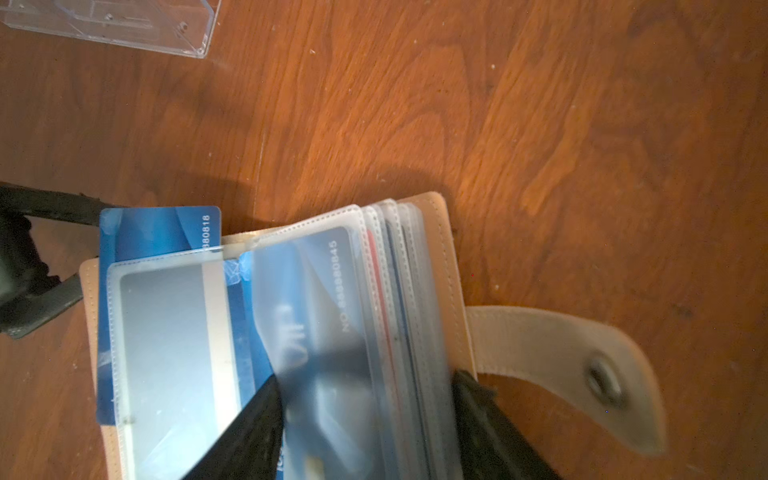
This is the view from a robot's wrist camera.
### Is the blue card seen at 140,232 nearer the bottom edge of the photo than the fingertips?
No.

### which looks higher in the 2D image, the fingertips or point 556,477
In the 2D image, the fingertips appear higher than point 556,477.

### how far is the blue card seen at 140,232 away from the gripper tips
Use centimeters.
9.8 cm away.

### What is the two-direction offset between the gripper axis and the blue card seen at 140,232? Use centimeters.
It's 8.4 cm left and 4.5 cm up in the gripper's frame.

